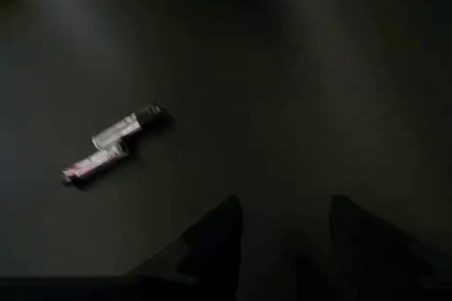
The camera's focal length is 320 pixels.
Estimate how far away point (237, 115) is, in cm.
16.5
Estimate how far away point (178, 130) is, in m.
0.176
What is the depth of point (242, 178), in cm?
15.3
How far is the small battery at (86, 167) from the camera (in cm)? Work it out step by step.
True size ≈ 4.2 cm
Edges: (62, 181), (125, 147)
Apparent size = √((125 − 62)² + (181 − 147)²) = 72 px
Distance from the camera = focal length × true size / apparent size = 320 × 4.2 / 72 = 18.7 cm
